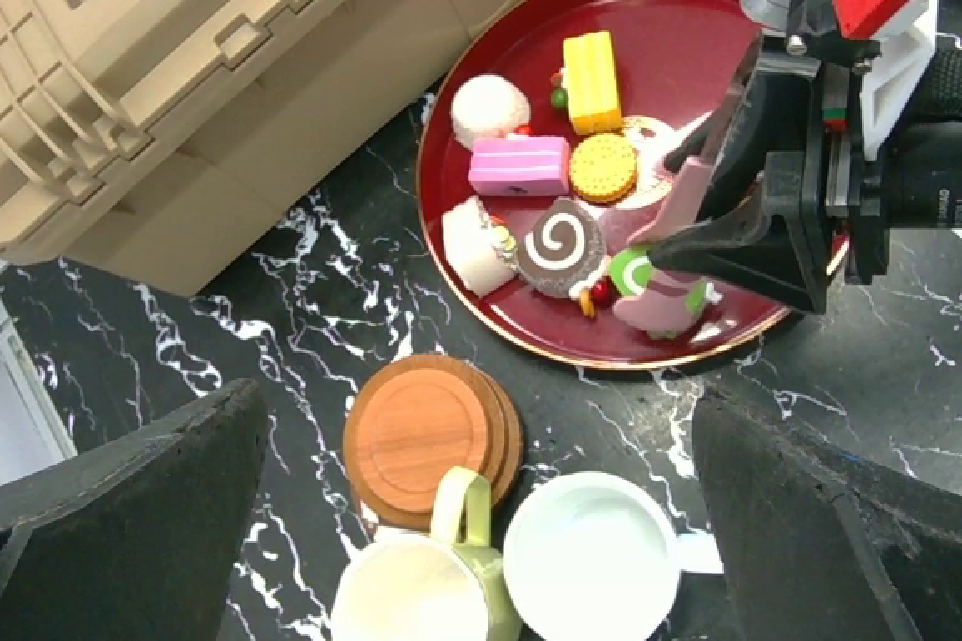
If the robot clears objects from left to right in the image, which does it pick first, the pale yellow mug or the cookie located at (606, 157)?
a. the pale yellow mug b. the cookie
a
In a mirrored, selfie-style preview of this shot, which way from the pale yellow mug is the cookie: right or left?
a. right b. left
b
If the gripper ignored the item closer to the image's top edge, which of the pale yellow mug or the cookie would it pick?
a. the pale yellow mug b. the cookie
a
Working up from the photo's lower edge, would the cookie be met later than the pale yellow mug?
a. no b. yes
b
